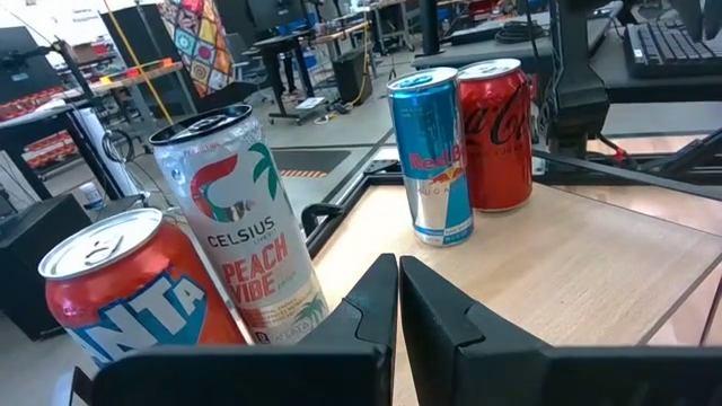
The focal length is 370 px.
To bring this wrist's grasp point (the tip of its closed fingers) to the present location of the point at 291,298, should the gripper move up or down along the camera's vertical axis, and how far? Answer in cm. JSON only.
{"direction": "down", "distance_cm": 3.7}

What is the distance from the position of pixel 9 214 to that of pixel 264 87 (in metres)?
3.760

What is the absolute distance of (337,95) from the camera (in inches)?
181.43

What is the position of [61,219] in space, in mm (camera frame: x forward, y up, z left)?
(2021, -73, 1693)

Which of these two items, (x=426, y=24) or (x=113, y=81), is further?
(x=113, y=81)

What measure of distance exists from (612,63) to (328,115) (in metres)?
3.561

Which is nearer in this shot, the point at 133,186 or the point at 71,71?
the point at 71,71

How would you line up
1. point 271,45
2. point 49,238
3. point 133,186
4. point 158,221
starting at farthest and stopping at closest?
point 271,45 → point 133,186 → point 49,238 → point 158,221

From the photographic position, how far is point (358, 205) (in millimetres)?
689

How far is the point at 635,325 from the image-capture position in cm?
20.8

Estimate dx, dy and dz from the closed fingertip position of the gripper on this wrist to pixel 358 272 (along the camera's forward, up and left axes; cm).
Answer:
(41.7, -7.6, 1.9)

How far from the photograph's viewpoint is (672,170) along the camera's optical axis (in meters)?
0.531

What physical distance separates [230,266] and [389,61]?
18.282 ft

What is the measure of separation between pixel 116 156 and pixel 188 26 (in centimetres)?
261.1

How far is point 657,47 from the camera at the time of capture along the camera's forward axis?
80.7cm

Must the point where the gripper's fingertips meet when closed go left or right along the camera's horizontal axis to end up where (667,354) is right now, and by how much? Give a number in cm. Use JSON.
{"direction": "right", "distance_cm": 1.9}

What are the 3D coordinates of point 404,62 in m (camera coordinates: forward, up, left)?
(5.166, 2.038, -0.569)

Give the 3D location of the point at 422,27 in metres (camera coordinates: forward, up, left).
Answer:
(1.033, 0.508, -0.165)

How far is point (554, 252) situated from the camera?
0.272 metres

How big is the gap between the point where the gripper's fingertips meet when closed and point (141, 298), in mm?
121

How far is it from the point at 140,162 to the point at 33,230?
85.04 inches

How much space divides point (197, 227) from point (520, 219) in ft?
0.836

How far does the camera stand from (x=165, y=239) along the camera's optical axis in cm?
17.4

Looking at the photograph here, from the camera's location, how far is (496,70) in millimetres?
283

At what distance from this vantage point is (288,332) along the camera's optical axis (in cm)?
23.0

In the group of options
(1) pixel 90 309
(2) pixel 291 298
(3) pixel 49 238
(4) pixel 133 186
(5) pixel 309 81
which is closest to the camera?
(1) pixel 90 309

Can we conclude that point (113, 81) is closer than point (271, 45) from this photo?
Yes
